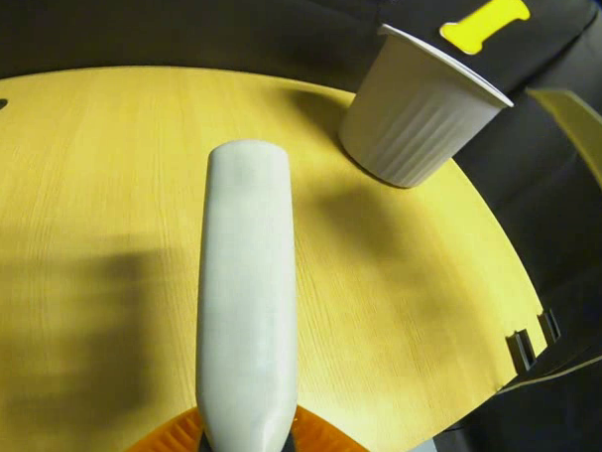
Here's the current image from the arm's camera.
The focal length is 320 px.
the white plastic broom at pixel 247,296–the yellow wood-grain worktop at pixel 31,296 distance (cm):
22
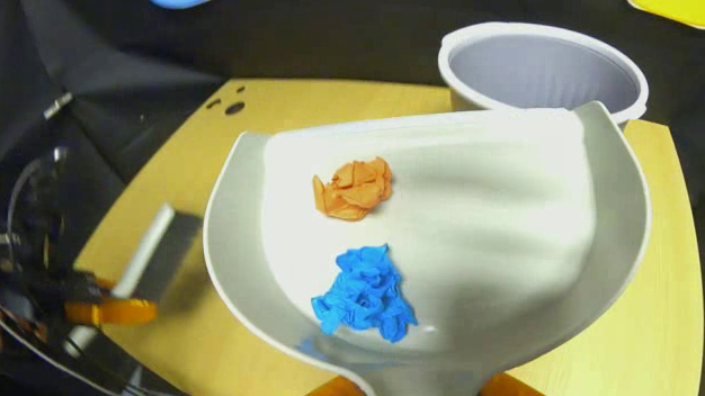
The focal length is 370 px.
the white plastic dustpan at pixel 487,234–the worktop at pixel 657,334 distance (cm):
30
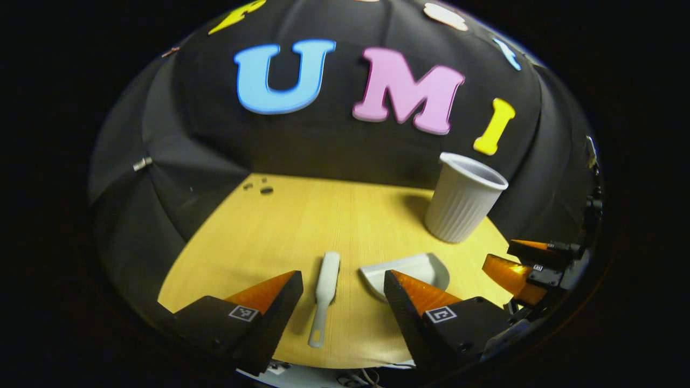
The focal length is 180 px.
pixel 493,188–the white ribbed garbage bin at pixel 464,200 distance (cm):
9
